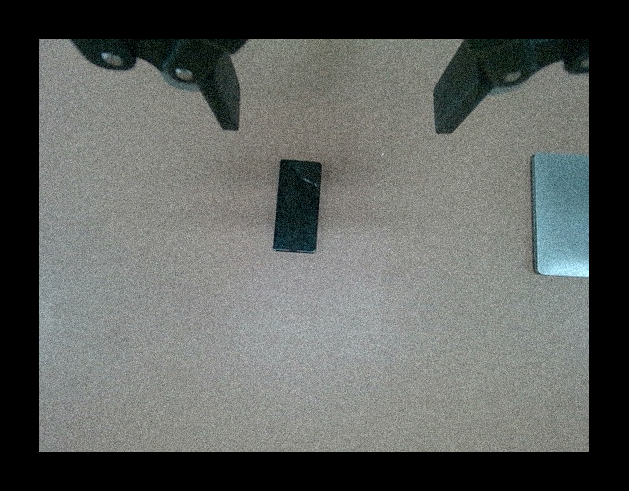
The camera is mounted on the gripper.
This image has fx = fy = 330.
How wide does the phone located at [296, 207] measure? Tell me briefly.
It measures about 7.2 cm.

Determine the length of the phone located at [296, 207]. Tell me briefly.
Looks like 15.6 cm.

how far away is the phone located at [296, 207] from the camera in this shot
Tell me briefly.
Depth: 55.9 cm.

